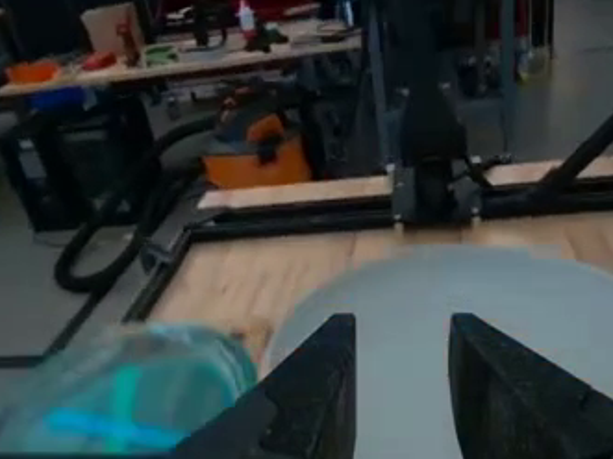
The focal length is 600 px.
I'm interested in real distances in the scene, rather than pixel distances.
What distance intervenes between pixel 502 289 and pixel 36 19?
518.5 cm

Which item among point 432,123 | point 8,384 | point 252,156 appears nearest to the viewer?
point 432,123

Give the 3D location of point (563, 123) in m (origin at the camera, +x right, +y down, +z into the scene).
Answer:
(1.546, -0.639, 3.483)

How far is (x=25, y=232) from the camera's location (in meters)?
3.564

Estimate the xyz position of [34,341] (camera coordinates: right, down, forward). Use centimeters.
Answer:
(-110.5, 46.0, 253.5)

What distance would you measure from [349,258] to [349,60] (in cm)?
284.4

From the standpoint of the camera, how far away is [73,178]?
11.187 ft

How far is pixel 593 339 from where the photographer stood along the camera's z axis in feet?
0.953

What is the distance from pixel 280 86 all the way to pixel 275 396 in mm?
3221

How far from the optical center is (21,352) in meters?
2.482

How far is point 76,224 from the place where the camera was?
11.501ft

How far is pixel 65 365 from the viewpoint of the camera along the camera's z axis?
37.9 centimetres

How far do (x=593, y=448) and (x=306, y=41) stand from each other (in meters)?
3.486

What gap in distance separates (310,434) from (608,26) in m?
5.535

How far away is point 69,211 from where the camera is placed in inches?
137.16

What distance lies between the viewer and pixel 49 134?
335.6cm

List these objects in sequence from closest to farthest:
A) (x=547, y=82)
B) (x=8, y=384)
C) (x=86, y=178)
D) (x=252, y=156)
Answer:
(x=8, y=384)
(x=252, y=156)
(x=86, y=178)
(x=547, y=82)

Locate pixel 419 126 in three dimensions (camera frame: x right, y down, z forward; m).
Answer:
(0.146, -0.132, 0.764)

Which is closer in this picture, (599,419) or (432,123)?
(599,419)

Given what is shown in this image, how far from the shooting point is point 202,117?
345.0cm

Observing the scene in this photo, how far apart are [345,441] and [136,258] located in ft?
10.002

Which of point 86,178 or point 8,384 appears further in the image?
point 86,178

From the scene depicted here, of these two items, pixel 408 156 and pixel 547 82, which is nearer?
pixel 408 156
